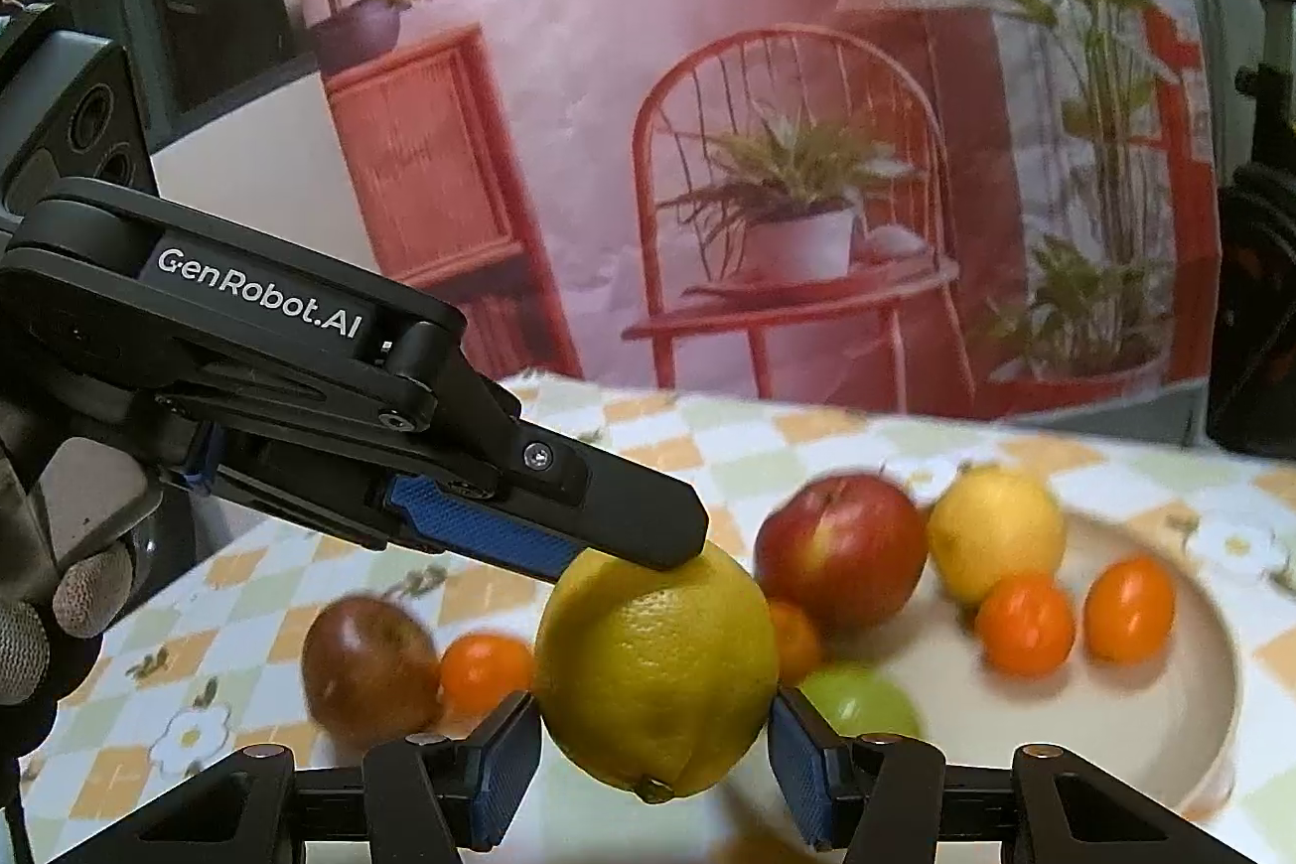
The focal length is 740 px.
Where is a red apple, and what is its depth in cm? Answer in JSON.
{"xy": [839, 550], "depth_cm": 25.6}
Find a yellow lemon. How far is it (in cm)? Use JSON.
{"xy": [651, 667], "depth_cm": 12.7}
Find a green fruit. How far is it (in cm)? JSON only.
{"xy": [862, 703], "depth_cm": 19.7}
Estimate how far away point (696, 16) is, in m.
0.722
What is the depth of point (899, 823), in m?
0.075
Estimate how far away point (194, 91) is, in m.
1.037
